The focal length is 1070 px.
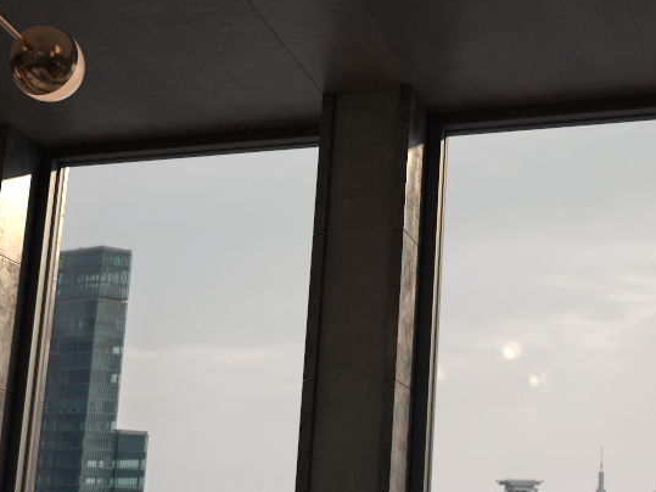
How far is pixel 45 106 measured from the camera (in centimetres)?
490

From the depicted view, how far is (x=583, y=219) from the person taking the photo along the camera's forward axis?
4.30 m

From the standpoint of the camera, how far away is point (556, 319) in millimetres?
4207

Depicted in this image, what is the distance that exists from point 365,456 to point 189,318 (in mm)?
1182

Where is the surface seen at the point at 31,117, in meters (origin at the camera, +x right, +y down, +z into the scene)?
(-1.32, -0.56, 5.03)

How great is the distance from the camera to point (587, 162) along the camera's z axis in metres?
4.37

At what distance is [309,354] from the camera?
4208 mm

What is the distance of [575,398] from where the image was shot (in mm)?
4079

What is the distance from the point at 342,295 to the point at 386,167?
54cm

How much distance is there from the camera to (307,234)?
15.5 feet

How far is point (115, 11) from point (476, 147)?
1.52 m

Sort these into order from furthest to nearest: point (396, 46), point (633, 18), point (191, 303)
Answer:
point (191, 303)
point (396, 46)
point (633, 18)

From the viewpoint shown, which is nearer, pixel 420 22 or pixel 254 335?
pixel 420 22

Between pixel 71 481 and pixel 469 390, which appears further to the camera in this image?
pixel 71 481

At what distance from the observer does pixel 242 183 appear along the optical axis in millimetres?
4919

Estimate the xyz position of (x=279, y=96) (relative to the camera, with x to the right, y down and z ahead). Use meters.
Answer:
(-0.20, -0.61, 4.63)

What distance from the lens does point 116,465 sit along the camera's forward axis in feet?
15.4

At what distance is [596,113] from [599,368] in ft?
3.41

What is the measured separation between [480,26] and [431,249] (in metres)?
0.93

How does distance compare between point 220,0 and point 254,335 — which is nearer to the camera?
point 220,0

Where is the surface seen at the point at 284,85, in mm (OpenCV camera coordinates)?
(-174, -638, 4530)

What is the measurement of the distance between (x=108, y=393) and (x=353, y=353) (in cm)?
129

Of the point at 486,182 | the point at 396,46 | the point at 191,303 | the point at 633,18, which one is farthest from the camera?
the point at 191,303
